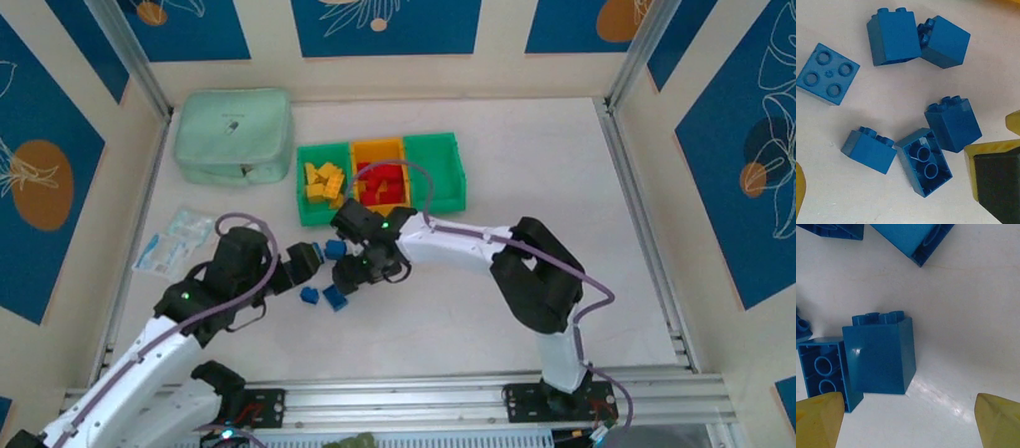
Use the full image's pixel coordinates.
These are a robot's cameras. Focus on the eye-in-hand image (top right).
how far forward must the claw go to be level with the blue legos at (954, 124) 11.5 centimetres in the pointing direction.
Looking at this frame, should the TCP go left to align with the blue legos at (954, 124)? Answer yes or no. No.
